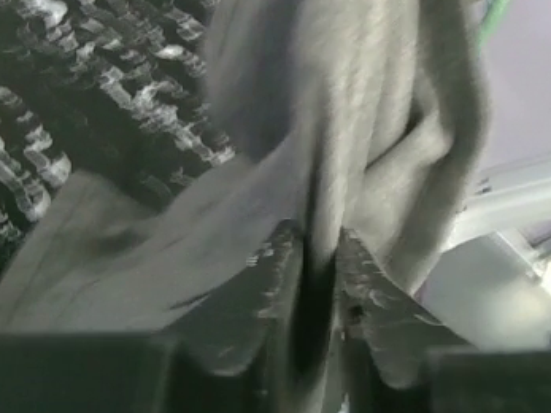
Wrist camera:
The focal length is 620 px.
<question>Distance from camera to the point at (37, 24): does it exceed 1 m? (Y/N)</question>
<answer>N.</answer>
